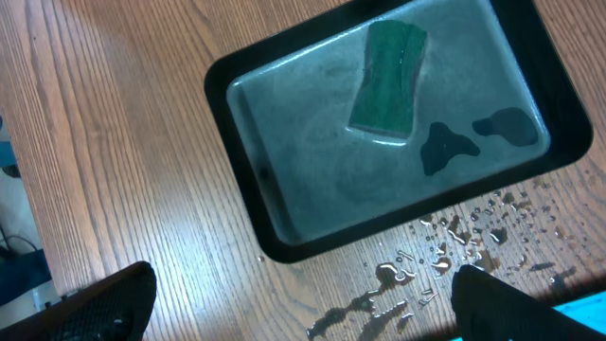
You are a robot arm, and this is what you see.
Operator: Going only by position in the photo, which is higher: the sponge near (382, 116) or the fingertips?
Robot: the sponge near (382, 116)
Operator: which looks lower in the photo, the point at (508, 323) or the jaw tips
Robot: the point at (508, 323)
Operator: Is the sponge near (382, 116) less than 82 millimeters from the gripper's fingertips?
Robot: no
